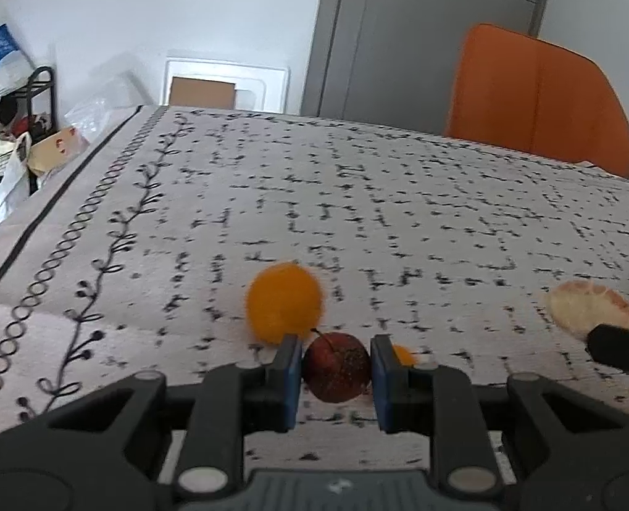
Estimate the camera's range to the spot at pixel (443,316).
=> 25.6 centimeters
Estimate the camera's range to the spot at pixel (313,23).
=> 152.0 centimeters
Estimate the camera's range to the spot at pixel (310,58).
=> 158.7 centimeters
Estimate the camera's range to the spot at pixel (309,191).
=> 35.5 centimeters
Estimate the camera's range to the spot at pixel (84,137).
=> 146.2 centimeters
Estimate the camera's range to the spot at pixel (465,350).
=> 23.5 centimeters
